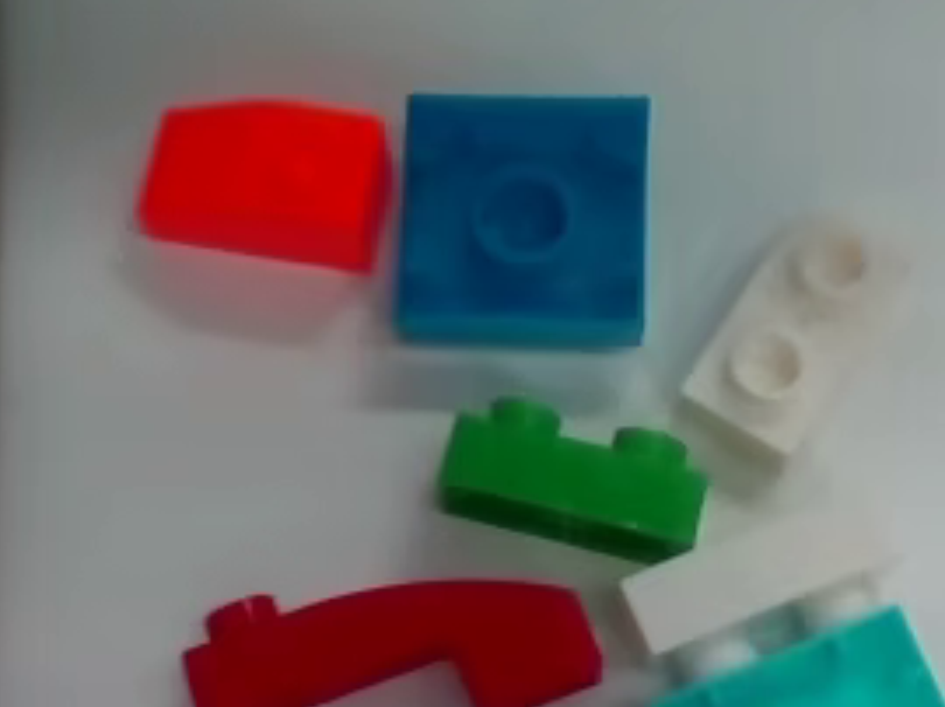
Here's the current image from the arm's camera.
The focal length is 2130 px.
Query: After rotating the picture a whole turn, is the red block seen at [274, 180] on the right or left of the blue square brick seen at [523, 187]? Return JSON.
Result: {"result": "left"}
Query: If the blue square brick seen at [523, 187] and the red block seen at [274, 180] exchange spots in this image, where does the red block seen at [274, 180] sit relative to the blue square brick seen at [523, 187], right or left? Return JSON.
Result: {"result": "right"}
